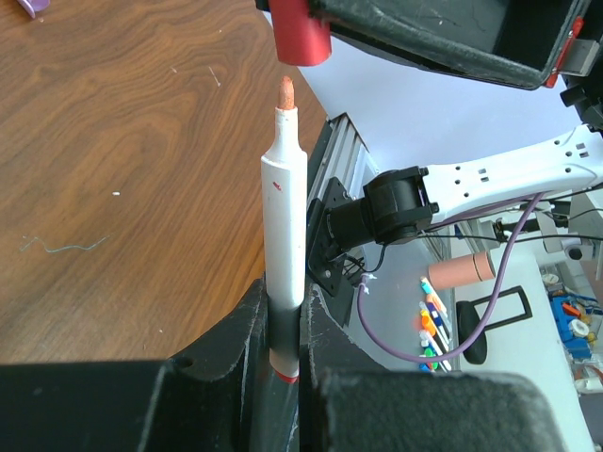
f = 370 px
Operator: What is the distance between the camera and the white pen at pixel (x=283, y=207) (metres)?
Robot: 0.099
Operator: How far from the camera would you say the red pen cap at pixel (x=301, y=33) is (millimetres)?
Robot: 76
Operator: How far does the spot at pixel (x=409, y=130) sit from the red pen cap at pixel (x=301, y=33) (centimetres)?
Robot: 69.7
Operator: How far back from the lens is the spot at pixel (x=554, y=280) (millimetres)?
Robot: 2533
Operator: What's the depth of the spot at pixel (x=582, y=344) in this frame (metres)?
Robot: 2.176
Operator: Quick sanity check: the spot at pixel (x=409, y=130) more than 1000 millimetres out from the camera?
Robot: No
